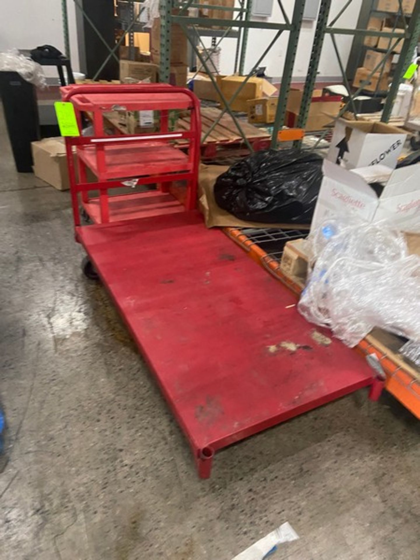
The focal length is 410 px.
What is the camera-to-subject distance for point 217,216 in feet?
7.78

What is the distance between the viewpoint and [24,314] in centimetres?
204

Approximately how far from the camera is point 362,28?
795cm

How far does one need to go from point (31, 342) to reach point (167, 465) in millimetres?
883

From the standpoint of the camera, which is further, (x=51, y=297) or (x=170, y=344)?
(x=51, y=297)

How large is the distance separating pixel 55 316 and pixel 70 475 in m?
0.87

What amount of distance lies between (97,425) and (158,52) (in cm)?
282

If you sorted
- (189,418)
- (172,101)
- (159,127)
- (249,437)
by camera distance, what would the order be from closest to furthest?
(189,418) < (249,437) < (172,101) < (159,127)

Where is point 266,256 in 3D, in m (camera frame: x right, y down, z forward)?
(0.28, -0.12, 2.09)

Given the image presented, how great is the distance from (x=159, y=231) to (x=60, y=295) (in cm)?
63

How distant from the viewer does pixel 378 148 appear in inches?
91.0

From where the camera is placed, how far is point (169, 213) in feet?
8.00

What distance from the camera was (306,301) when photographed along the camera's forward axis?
1.72 metres

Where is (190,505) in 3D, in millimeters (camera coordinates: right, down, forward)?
(-64, 720, 1317)

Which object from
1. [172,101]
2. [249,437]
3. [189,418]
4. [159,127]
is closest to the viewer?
[189,418]

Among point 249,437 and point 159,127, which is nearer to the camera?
point 249,437

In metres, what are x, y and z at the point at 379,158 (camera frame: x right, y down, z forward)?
(0.96, -0.69, 2.35)

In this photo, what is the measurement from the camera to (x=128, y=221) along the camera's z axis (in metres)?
2.31

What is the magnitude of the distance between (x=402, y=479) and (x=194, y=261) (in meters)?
1.25

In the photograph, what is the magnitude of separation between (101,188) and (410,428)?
1.79 metres

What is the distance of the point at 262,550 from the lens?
121 cm

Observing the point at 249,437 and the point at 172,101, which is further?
the point at 172,101

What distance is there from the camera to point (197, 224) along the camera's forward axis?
2.38m
